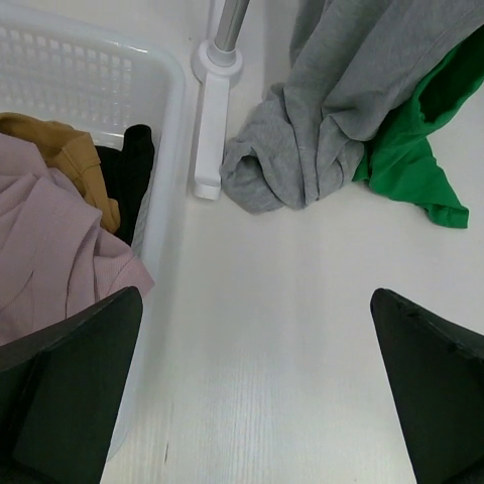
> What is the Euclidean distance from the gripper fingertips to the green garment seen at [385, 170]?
0.352 m
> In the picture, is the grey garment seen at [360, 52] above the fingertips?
yes
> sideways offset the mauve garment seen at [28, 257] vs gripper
left 0.154 m
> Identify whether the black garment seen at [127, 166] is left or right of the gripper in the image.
left
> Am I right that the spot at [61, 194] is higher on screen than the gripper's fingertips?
yes
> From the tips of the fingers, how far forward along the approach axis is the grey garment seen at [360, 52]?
0.314 m
